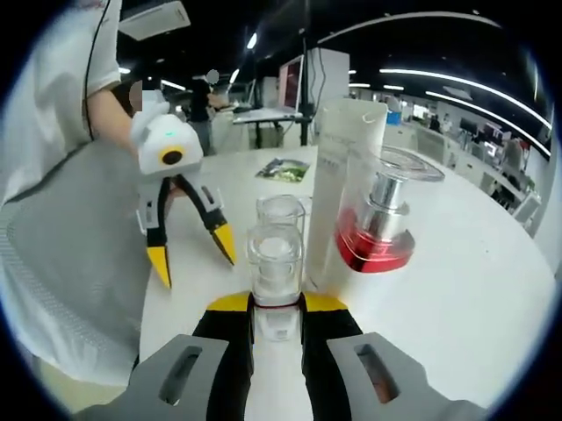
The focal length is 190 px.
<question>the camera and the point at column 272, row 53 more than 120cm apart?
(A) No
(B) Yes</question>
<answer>A</answer>
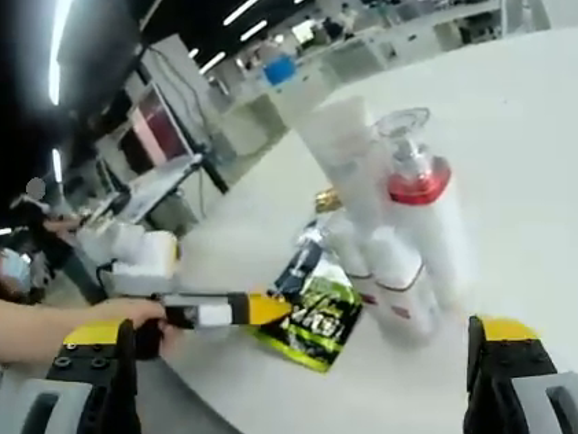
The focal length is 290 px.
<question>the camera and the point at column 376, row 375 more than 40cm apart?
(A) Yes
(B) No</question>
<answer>B</answer>
